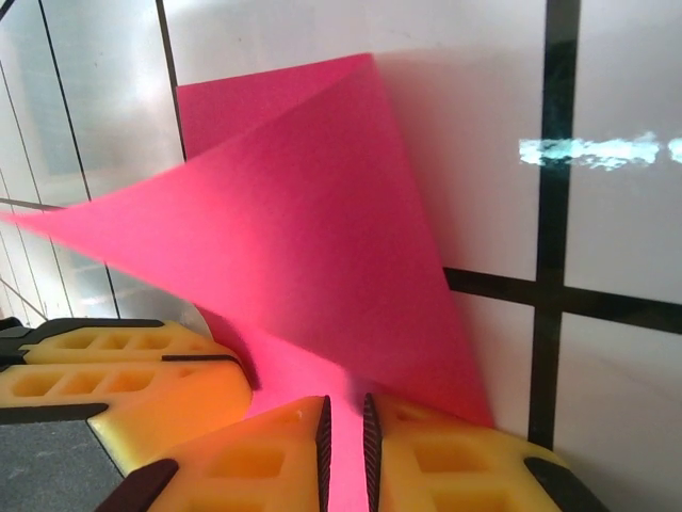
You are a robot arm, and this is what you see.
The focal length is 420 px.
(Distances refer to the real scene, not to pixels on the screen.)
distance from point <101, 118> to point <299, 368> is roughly 124 millimetres
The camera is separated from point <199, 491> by 58 millimetres.
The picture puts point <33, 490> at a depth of 98 millimetres.
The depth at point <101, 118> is 158 millimetres.
